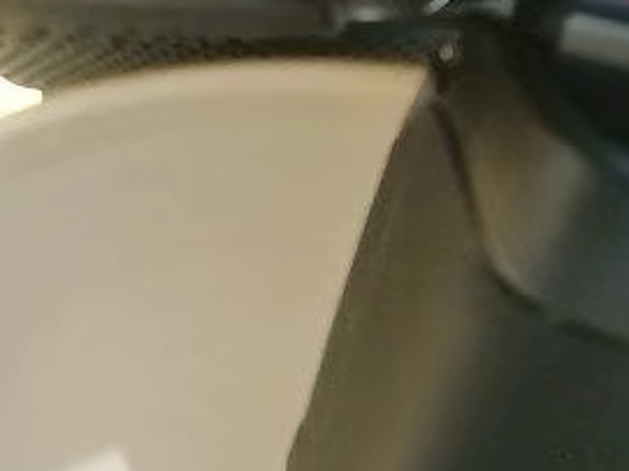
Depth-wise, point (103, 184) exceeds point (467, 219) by 3.9cm.
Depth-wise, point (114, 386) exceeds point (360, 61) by 4.9cm.
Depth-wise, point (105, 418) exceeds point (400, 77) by 5.4cm.
